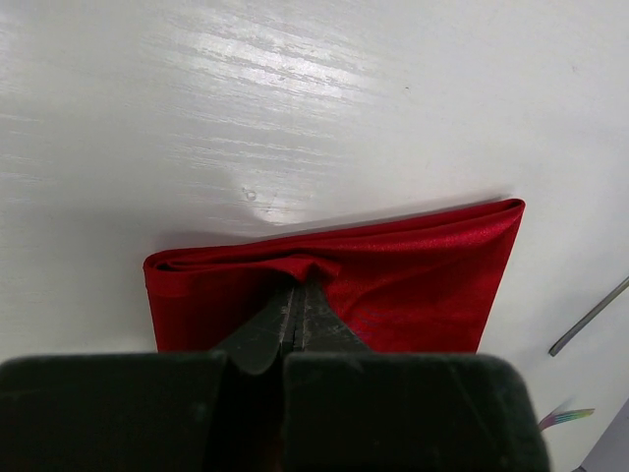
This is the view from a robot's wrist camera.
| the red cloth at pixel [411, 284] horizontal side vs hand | Right |
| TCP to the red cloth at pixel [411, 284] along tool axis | 1.7 cm |
